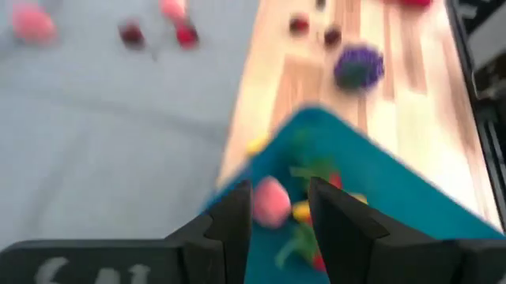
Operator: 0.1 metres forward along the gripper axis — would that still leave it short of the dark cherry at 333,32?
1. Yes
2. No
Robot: 1. Yes
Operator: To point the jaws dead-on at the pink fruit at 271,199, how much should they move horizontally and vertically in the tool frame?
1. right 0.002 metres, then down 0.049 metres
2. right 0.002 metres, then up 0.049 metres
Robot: 1. right 0.002 metres, then down 0.049 metres
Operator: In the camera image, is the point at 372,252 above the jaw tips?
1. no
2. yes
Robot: 1. no
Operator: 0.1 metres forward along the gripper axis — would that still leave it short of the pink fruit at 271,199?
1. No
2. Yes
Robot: 1. No
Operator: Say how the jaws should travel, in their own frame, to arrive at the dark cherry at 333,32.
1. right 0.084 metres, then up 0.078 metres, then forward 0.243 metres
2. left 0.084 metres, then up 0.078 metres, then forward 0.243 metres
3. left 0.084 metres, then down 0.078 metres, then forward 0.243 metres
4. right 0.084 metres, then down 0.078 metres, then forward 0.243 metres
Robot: 1. right 0.084 metres, then up 0.078 metres, then forward 0.243 metres
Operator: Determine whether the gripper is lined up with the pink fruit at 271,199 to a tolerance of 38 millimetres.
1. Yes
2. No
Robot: 2. No
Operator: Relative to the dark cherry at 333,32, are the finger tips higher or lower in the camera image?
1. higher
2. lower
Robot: 2. lower
